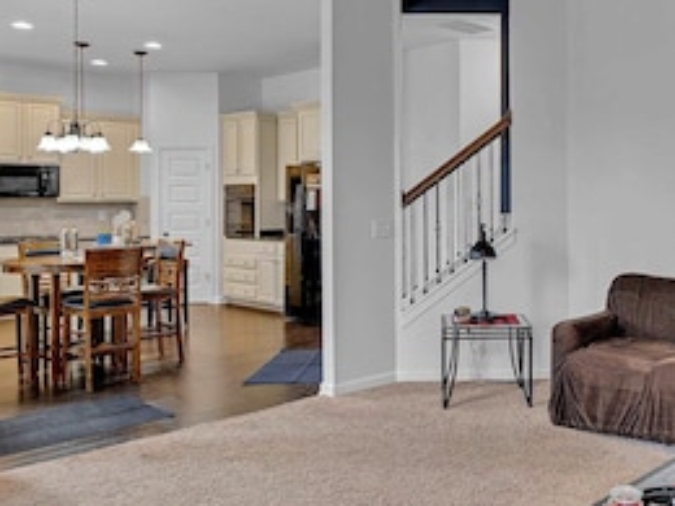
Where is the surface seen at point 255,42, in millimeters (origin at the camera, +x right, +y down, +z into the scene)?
(-789, -2184, 8316)

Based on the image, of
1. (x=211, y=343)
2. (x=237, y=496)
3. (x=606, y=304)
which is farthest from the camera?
(x=211, y=343)

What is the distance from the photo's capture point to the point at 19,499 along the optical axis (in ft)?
12.7

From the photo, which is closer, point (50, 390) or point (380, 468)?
point (380, 468)

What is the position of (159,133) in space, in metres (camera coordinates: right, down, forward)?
(-2.11, -1.53, 10.43)

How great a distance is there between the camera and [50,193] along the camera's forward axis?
9692mm

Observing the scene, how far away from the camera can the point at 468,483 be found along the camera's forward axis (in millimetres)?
3622

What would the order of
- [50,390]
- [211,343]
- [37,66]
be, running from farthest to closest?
[37,66] → [211,343] → [50,390]

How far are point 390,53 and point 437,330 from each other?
6.50 feet

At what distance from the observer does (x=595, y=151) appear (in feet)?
17.1

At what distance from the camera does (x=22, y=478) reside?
13.6 ft

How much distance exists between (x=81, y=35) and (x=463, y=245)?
4653 millimetres

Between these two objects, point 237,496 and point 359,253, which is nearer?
point 237,496

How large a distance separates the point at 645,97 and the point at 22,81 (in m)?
7.51

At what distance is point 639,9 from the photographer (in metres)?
4.88

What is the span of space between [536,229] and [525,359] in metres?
0.92

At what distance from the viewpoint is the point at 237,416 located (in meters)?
5.03

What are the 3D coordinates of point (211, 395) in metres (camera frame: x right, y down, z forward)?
(-0.77, 0.93, 5.61)

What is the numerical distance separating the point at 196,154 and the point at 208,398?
208 inches

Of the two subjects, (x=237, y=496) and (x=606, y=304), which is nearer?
(x=237, y=496)

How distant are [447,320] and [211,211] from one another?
541 centimetres

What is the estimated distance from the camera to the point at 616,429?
13.4 ft

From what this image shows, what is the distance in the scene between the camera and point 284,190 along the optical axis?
9642 mm
